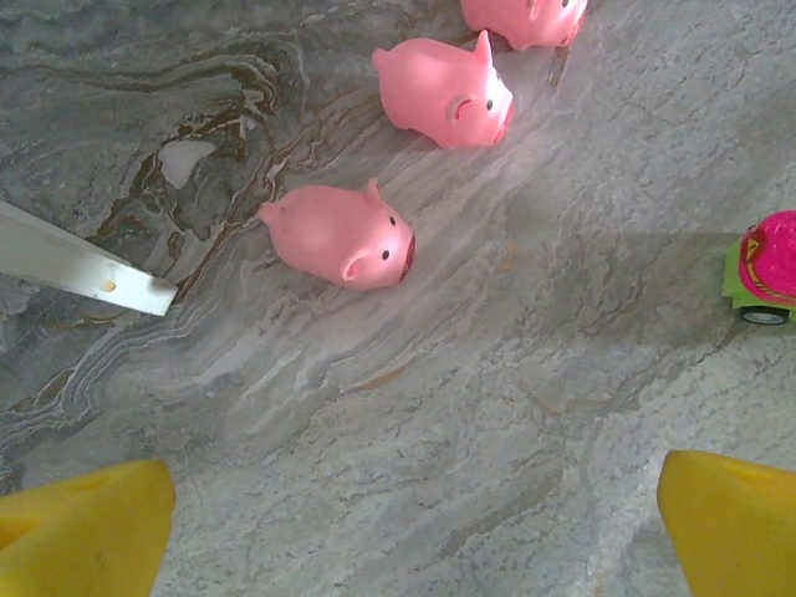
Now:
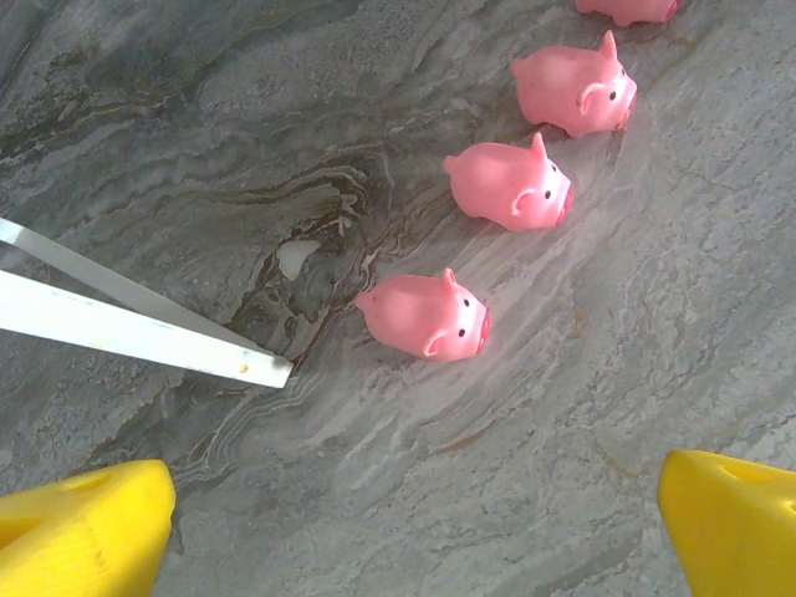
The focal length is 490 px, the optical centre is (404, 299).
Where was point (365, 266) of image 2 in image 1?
[270, 177]
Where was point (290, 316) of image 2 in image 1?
[175, 231]
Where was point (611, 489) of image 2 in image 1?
[534, 428]
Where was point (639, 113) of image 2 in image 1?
[586, 32]
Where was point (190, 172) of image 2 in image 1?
[39, 40]
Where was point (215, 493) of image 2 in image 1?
[73, 442]
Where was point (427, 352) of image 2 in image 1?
[345, 275]
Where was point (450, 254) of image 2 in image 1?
[373, 169]
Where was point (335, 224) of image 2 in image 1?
[234, 124]
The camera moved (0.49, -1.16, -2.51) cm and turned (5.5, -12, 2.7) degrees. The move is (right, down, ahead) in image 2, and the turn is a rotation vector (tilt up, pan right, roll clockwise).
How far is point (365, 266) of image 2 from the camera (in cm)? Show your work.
In image 1: (270, 177)
Lens distortion: small
Corrected for the turn = (270, 177) rotated by (-5.5, 12, -2.7) degrees = (373, 233)
Shift in y = 233 - 266 = -33 px
Pixels from centre = 233 - 299 = -66 px
Depth = (focal length * move down - pixels from centre * move ahead) / shift = (490 * (-1.16) - (-66) * (-2.51)) / (-33) = (-568.4 - 165.66) / (-33) = -734.06 / (-33) = 22.2 cm
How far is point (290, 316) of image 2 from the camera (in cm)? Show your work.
In image 1: (175, 231)
Lens distortion: small
Corrected for the turn = (175, 231) rotated by (-5.5, 12, -2.7) degrees = (290, 289)
Shift in y = 289 - 316 = -27 px
Pixels from centre = 289 - 299 = -10 px
Depth = (focal length * move down - pixels from centre * move ahead) / shift = (490 * (-1.16) - (-10) * (-2.51)) / (-27) = (-568.4 - 25.1) / (-27) = -593.5 / (-27) = 22.0 cm
